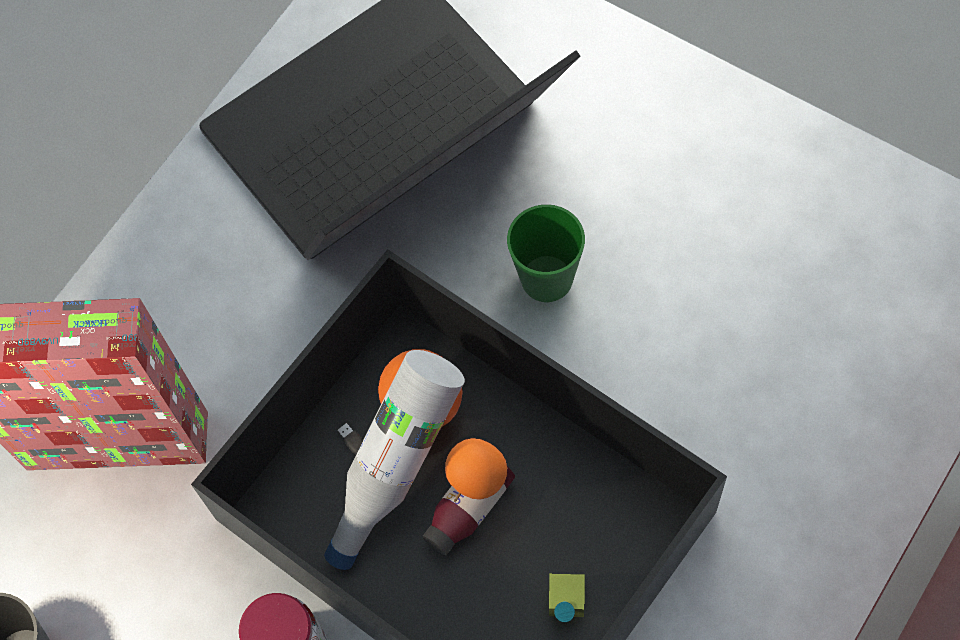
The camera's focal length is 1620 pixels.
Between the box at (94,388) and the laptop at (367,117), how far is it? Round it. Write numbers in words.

forty-nine centimetres

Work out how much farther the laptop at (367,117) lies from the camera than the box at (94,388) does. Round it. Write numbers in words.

thirty-four centimetres

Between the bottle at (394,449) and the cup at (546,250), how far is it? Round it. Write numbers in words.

thirty-two centimetres

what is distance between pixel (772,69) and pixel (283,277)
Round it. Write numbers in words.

one hundred thirty-five centimetres

